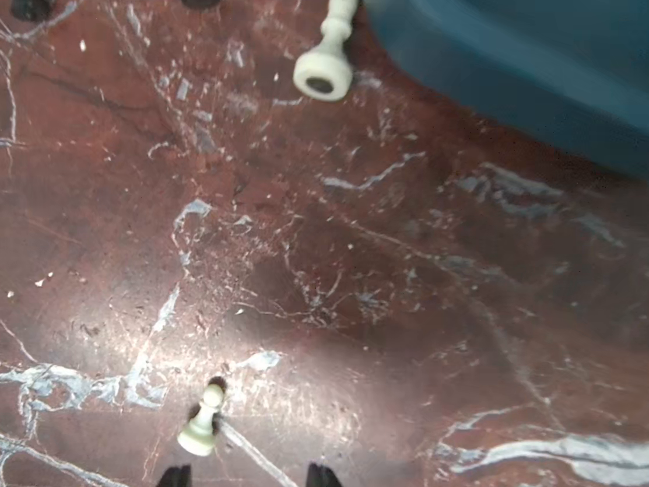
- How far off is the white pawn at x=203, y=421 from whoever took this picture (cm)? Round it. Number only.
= 15
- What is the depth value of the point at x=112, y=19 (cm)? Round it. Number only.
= 14
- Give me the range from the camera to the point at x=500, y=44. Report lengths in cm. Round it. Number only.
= 9
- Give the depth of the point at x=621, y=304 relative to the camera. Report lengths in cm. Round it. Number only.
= 16
